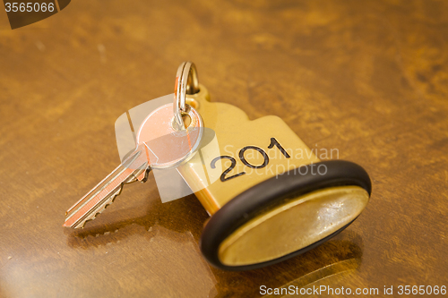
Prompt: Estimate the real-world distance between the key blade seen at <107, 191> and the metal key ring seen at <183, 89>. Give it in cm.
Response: 4.2

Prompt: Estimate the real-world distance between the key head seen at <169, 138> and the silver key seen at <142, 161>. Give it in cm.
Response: 1.2

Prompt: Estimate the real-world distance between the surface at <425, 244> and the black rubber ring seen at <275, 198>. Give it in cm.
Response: 6.0

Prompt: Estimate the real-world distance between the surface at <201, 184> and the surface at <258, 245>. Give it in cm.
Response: 2.7

